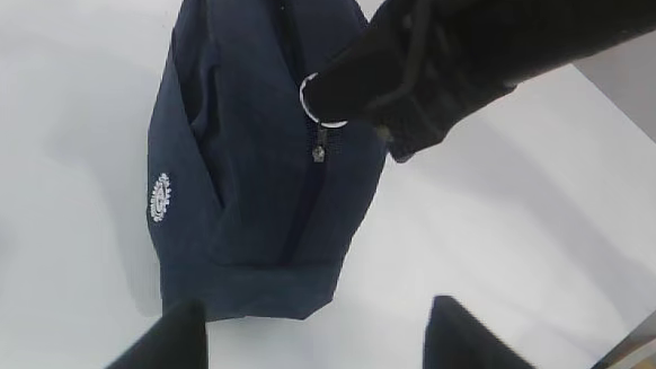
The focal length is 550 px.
<question>how far r the fingers from the zipper @ (320,163)
Use m. Just the number.</question>
<answer>0.177</answer>
<question>Measure the sideways offset of the fabric @ (255,220) from the jaws. Use m.</question>
<answer>left: 0.031</answer>
<question>Does the TCP fall short of the fabric @ (255,220) after 0.081 metres along its heading? Yes or no?</question>
<answer>Yes.</answer>
